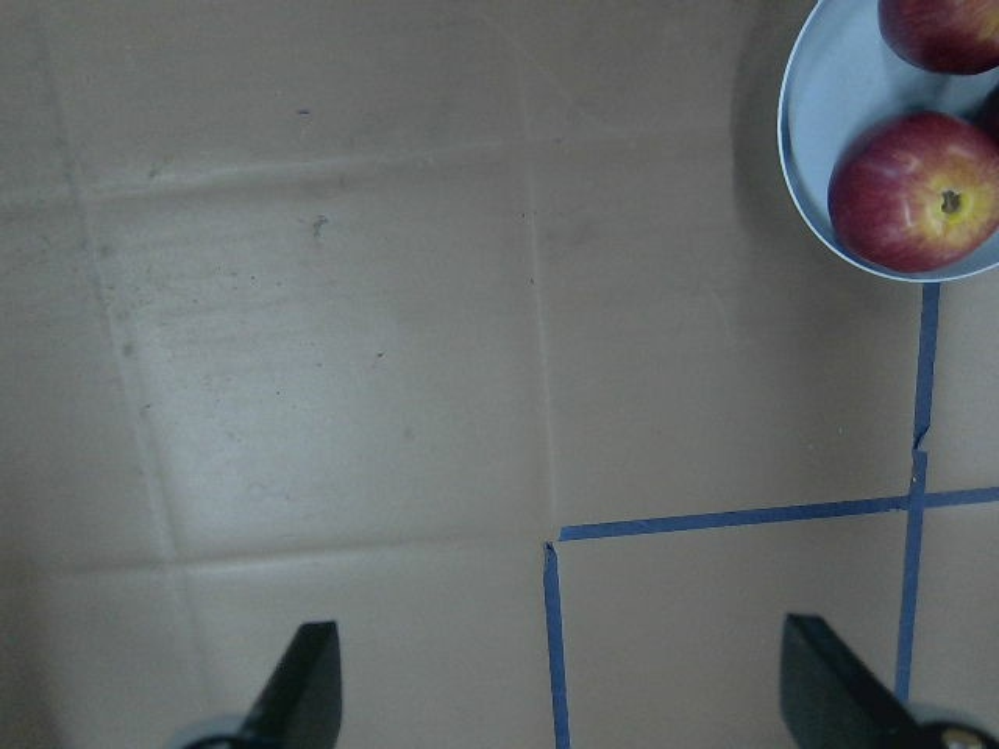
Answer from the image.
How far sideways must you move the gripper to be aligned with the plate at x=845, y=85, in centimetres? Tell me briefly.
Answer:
Should be 17.3 cm right.
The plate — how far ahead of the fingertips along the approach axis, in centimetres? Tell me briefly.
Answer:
Approximately 24.8 cm.
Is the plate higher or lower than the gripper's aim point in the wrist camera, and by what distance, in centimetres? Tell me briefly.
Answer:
19.3 cm up.
